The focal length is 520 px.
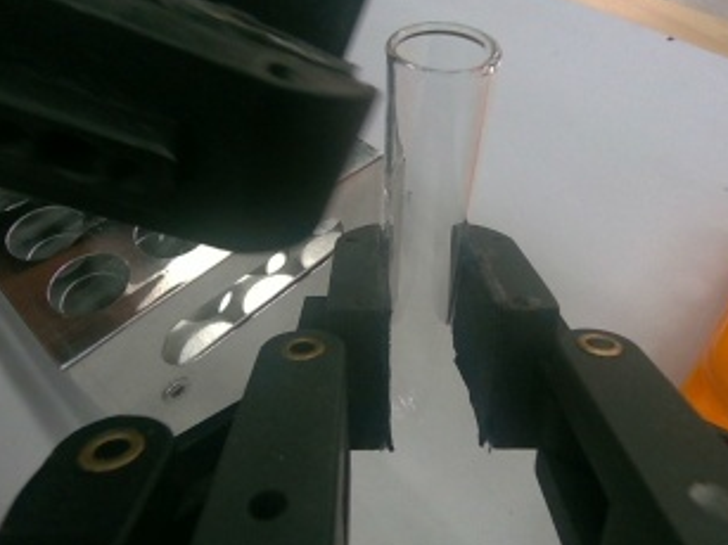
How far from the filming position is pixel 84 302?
0.122 metres

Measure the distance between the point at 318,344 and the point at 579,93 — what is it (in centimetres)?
28.0

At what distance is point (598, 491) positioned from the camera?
0.064 metres

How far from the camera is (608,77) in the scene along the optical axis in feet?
0.999

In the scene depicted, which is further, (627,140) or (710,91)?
(710,91)

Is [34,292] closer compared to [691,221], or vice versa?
[34,292]

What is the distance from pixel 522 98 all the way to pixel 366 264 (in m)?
0.239

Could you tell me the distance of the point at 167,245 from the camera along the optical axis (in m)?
0.132

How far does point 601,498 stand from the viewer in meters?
0.064

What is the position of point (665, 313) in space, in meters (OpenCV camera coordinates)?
(0.122, 0.017, 0.204)

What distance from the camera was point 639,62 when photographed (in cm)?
31.5

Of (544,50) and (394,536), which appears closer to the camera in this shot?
(394,536)

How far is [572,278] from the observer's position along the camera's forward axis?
214 mm

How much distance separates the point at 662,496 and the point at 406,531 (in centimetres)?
12.5

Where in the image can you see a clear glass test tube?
(432, 169)

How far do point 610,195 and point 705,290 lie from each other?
6.1cm

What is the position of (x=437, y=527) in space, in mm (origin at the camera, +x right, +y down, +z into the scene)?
(23, 79, 158)

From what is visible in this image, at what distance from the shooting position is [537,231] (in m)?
0.231
